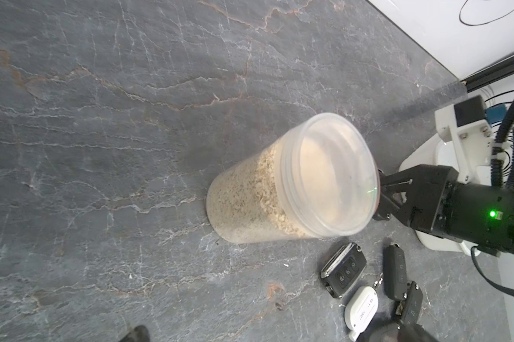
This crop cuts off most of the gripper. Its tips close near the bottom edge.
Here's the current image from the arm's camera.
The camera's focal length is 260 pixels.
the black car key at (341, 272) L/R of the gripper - right
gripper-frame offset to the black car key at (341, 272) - right: 0.071 m; down: 0.111 m; forward: 0.147 m
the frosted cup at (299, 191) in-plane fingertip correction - right: 0.012 m; up: 0.030 m
